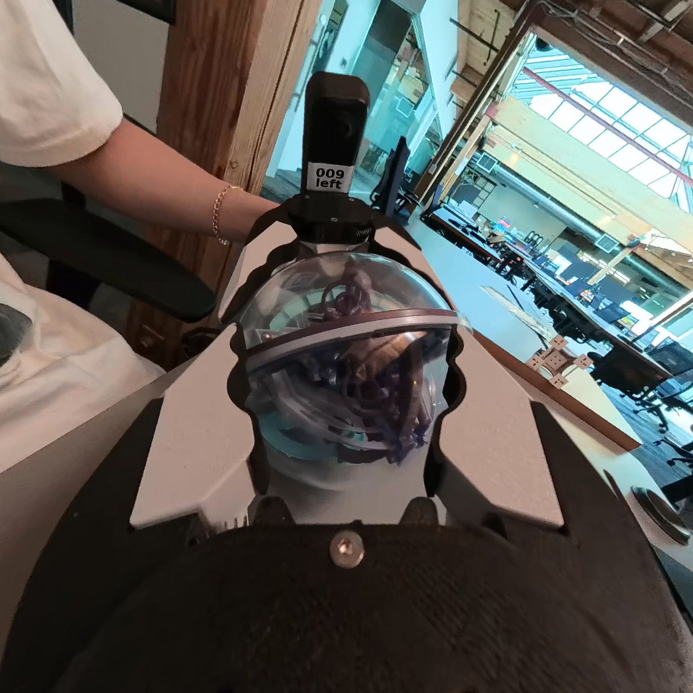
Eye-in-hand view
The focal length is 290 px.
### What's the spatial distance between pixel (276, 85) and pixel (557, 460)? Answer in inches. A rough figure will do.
~31 inches

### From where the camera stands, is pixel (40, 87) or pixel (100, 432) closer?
Pixel (100, 432)

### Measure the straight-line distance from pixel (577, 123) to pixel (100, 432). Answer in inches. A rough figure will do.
~284 inches

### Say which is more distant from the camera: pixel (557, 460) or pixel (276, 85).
Pixel (276, 85)

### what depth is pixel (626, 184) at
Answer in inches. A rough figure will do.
~193 inches

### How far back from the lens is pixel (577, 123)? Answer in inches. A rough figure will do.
~191 inches

